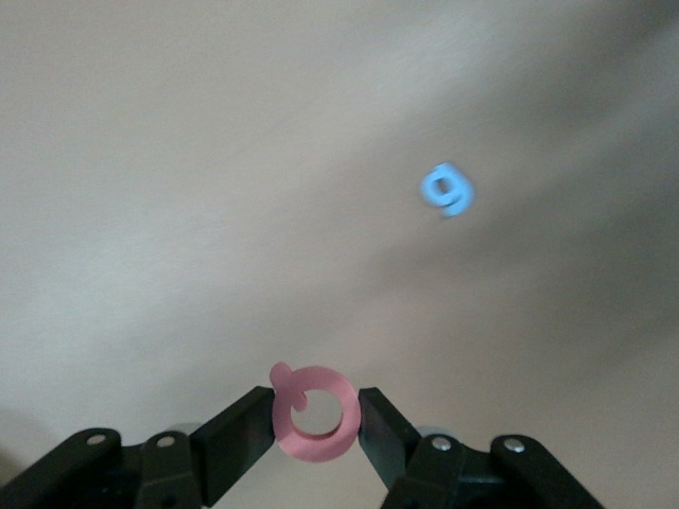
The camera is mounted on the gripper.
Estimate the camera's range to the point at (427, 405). About 305 mm.
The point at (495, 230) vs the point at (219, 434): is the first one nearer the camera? nope
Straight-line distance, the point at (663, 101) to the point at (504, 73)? Best guess: 106 mm.
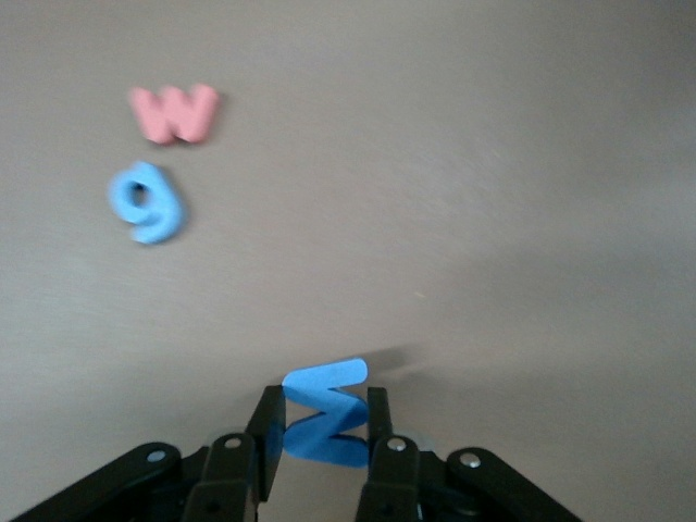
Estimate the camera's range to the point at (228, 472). About 103 mm.
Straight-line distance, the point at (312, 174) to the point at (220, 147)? Best guess: 44 mm.
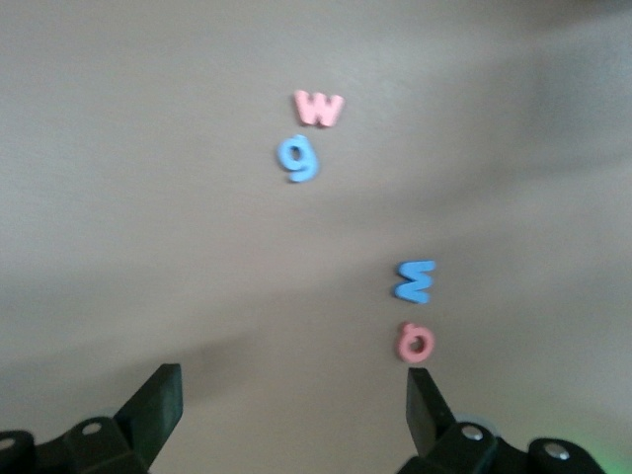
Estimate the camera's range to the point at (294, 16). About 284 mm.
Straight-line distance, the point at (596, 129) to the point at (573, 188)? Best guess: 63 mm.
